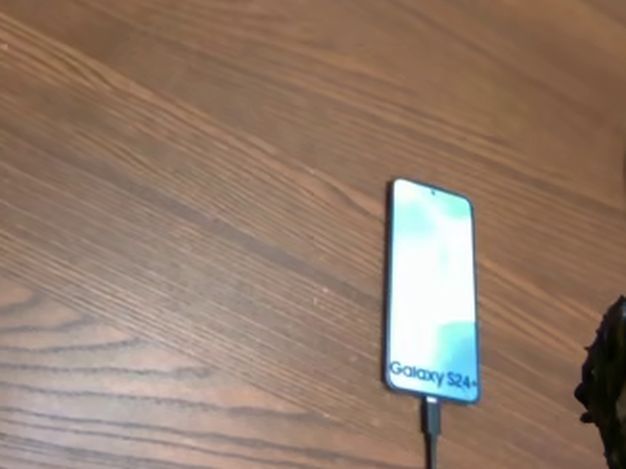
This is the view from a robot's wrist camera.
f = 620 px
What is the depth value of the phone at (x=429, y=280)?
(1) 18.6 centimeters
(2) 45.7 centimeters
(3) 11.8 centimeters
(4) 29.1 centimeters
2
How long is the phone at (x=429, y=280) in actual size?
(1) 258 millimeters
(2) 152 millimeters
2
